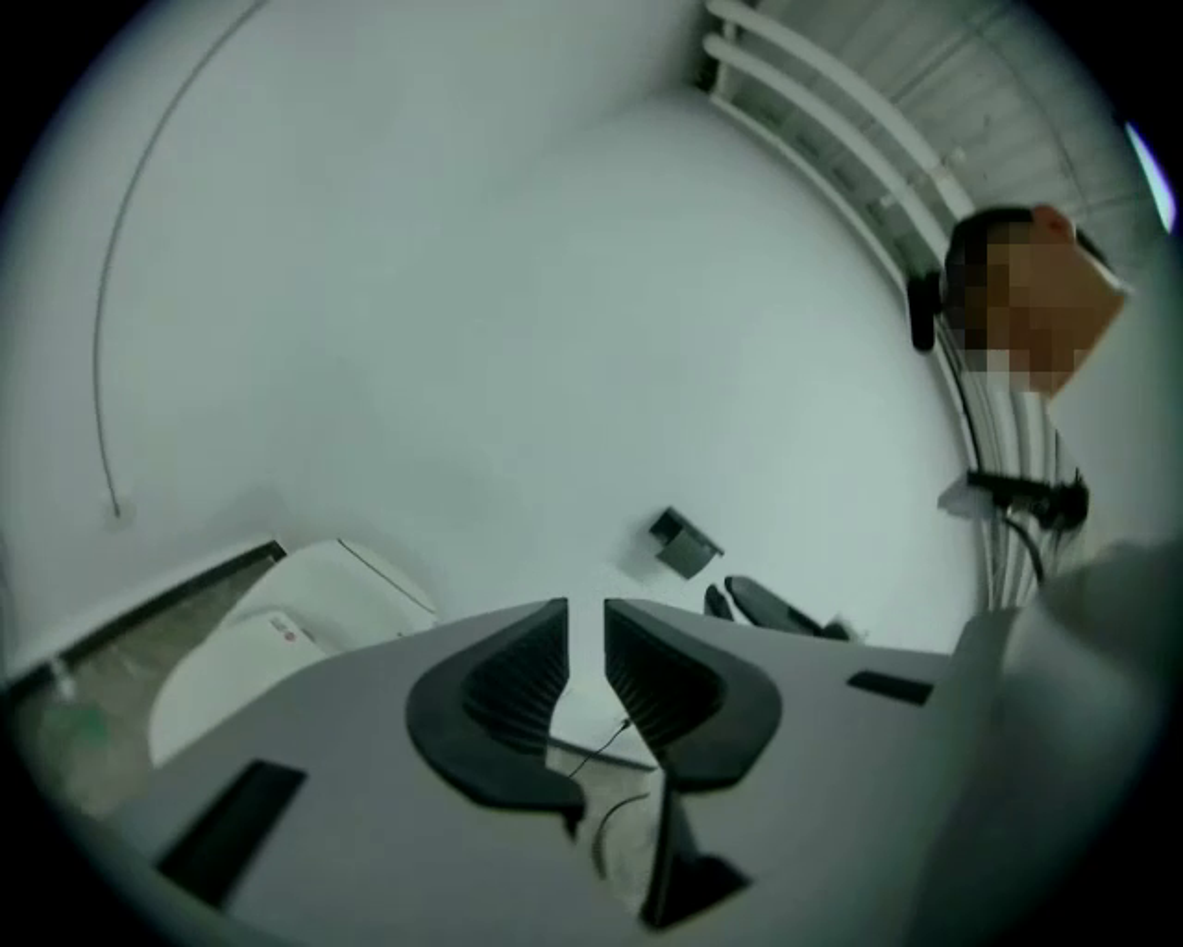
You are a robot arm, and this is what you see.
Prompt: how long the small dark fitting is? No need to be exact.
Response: about 19 cm

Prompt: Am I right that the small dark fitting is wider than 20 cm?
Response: no

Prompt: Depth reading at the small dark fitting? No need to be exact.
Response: about 70 cm

